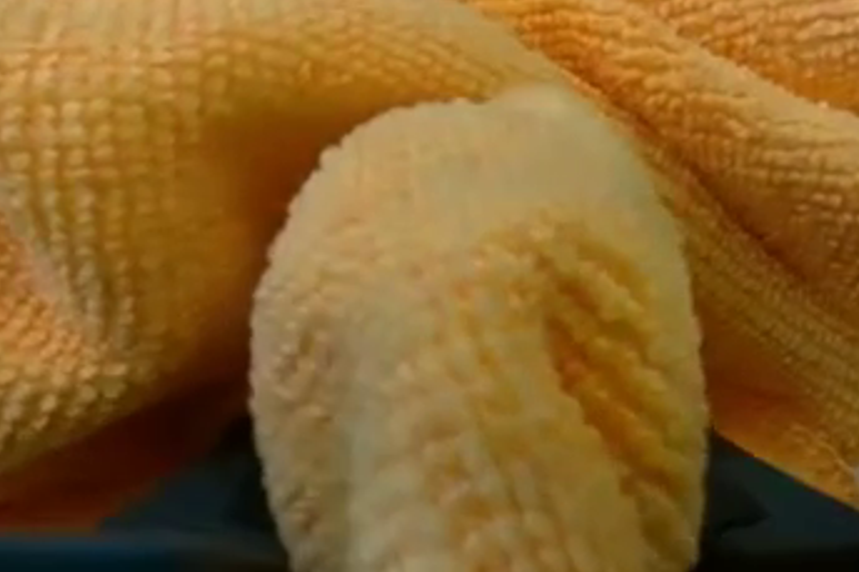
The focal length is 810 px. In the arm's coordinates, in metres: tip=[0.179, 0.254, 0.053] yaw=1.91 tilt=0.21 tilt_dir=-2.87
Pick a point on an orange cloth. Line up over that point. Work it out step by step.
Orange cloth: pixel (323, 253)
Going straight down, the gripper lands at: (455, 375)
Error right in the picture ≈ -0.015 m
Error up in the picture ≈ 0.024 m
Picture right, in the arm's axes = (cos(yaw), sin(yaw)) = (cos(1.91), sin(1.91)) = (-0.333, 0.943)
Picture up, in the arm's axes = (-sin(yaw), cos(yaw)) = (-0.943, -0.333)
Move = error right × picture right + error up × picture up = -0.015 × (-0.333, 0.943) + 0.024 × (-0.943, -0.333) = (-0.018, -0.022) m
Target = tip + move = (0.179, 0.254) + (-0.018, -0.022) = (0.161, 0.232) m
Length of the move = √((-0.018)² + (-0.022)²) = 0.028 m
Lined up before moving (within 0.02 m)? 0.028 ≥ 0.02, so no
